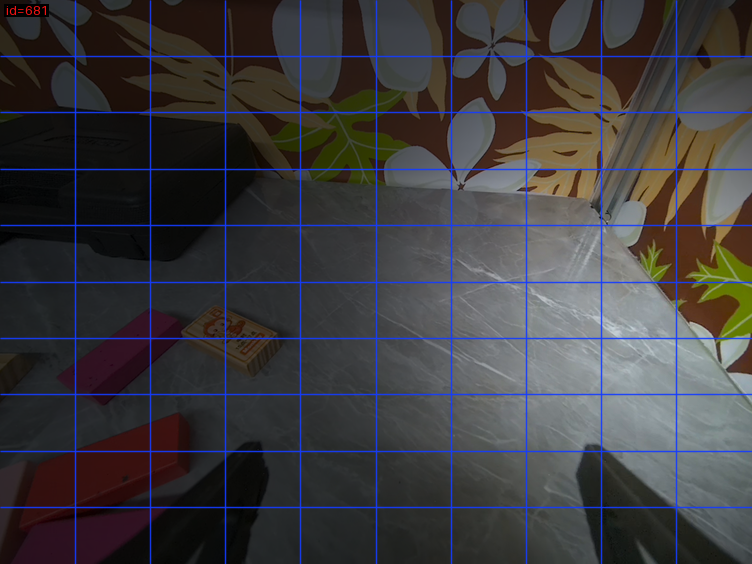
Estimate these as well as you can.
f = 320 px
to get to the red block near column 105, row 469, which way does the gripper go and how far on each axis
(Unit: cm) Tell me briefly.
Shift 16.1 centimeters to the left, 6.3 centimeters down and 3.9 centimeters forward.
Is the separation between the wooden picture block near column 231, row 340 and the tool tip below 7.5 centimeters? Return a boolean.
False
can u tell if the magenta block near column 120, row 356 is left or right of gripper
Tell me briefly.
Looks like left.
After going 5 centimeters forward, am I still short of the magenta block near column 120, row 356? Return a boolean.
True
